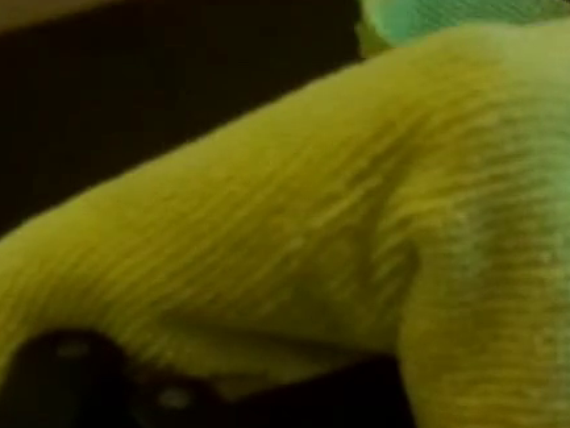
1. What is the distance between the camera and the folded cloth at (532, 237) in cm?
11.2 centimetres
2. How far away from the viewer does the spot at (536, 95) sit in cm?
11.2 centimetres
3. Please verify whether the lens is less than 9.2 centimetres from the spot at (71, 379).
No
4. Out of the spot at (491, 304) and the spot at (158, 69), which one is the farther away?
The spot at (158, 69)
5. How far does the camera sit from the spot at (231, 389) in cm?
12.8 centimetres
6. So how far away from us is the spot at (274, 345) in this picture in cm?
12.8 centimetres
7. The spot at (557, 221) is how far from the camera in cm?
11.2 centimetres
